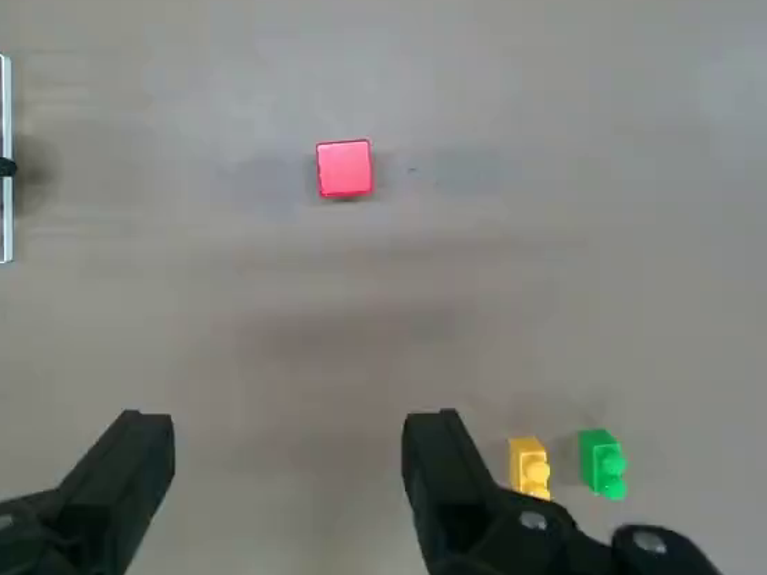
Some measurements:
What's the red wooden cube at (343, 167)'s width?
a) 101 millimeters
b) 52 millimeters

b

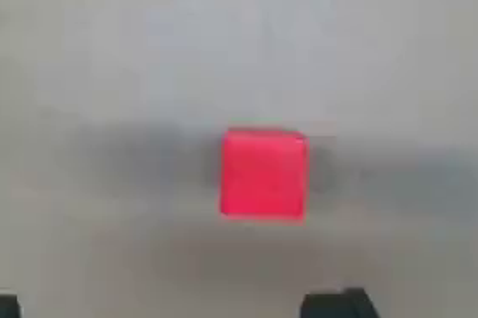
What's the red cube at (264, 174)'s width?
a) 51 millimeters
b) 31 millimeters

a

